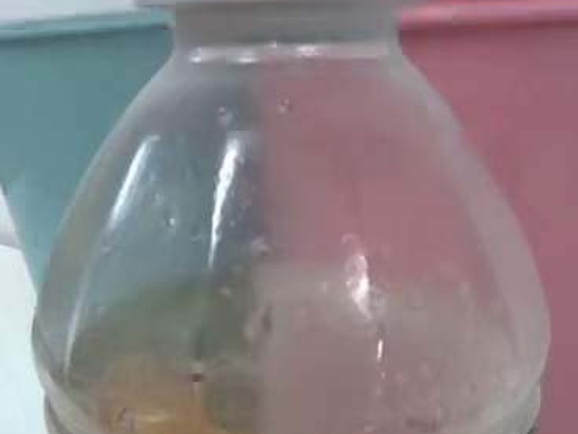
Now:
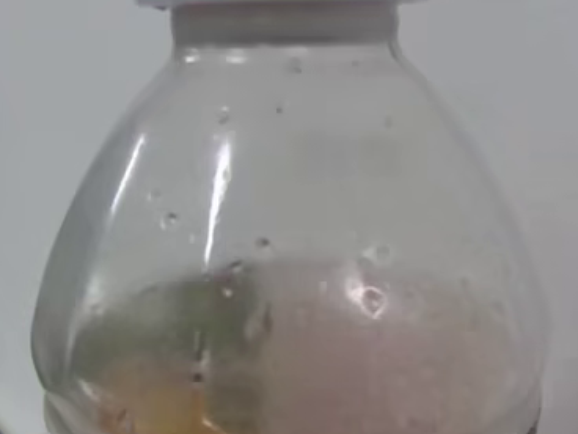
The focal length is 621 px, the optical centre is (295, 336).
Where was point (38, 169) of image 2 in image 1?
out of view
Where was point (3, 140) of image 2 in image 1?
out of view
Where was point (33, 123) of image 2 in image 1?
out of view
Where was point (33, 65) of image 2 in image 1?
out of view
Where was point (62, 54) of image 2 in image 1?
out of view
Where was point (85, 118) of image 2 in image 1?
out of view
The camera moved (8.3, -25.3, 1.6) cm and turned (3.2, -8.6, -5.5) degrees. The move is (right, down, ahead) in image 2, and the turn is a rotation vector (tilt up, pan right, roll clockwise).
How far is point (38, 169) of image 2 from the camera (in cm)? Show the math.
Match in image 1: out of view, so can't triangulate
Depth ≈ 40.1 cm
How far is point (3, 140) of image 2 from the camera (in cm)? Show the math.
Match in image 1: out of view, so can't triangulate
Depth ≈ 42.7 cm
